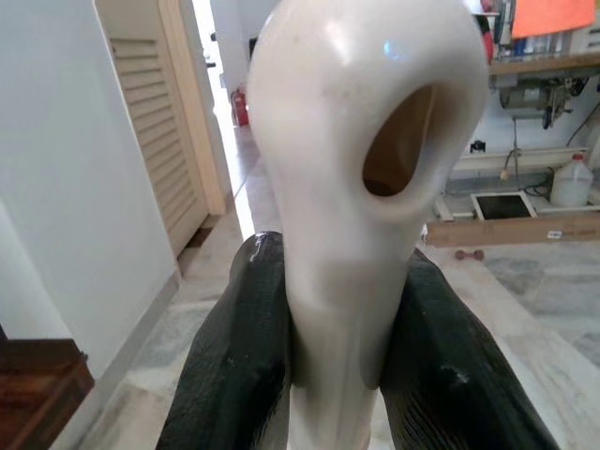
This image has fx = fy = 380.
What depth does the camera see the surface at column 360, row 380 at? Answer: It's about 2.9 in away.
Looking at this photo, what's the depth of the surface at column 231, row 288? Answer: I'd say 2.6 in.
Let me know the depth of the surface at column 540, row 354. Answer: 40.4 in.
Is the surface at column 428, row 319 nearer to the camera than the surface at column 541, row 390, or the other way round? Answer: The surface at column 428, row 319, it seems.
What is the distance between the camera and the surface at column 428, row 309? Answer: 2.5 in from the camera.
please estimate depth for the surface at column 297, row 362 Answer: Depth: 2.9 in.
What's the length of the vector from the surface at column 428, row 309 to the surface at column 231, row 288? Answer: The distance is about 1.3 in.
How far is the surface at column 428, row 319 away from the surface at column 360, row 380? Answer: About 0.9 in apart.
